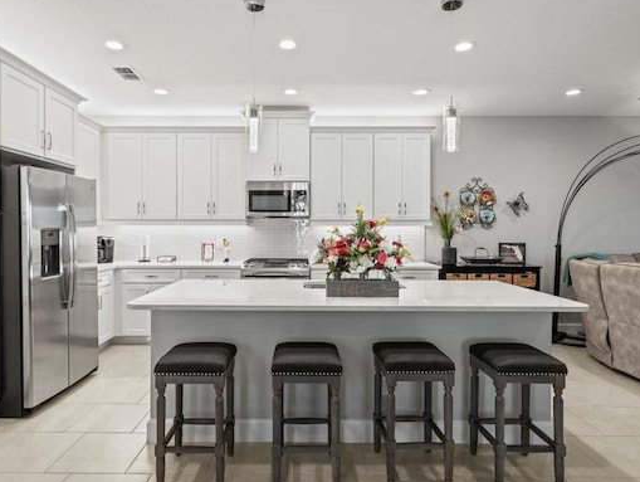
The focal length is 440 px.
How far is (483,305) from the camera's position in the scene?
2380 millimetres

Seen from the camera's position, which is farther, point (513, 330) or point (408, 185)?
point (408, 185)

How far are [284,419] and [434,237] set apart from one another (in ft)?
12.5

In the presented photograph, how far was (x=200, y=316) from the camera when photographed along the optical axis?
8.83ft

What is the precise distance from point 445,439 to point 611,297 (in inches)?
107

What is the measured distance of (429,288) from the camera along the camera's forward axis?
3.02 metres

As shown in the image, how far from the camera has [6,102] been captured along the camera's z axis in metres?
3.01

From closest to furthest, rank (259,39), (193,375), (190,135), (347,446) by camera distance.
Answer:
(193,375)
(347,446)
(259,39)
(190,135)

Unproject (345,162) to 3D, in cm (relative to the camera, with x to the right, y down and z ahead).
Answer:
(30, -94, 524)

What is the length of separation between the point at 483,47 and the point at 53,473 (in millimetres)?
3996

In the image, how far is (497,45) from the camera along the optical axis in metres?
3.35

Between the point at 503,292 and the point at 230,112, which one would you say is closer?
the point at 503,292

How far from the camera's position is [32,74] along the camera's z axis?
128 inches

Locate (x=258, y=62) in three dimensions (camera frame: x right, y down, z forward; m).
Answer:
(-0.52, -1.52, 3.67)

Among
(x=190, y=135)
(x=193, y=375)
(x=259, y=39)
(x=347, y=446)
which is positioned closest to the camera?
(x=193, y=375)

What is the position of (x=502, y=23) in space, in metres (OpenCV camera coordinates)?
(1.25, -1.49, 2.97)

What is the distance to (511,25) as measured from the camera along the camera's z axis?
9.86ft

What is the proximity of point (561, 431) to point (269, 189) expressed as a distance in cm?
371

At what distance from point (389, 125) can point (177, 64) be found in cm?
278

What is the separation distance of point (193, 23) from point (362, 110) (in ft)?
8.83

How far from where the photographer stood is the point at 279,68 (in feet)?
12.6

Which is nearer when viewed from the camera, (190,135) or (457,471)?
(457,471)

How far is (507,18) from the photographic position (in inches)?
114
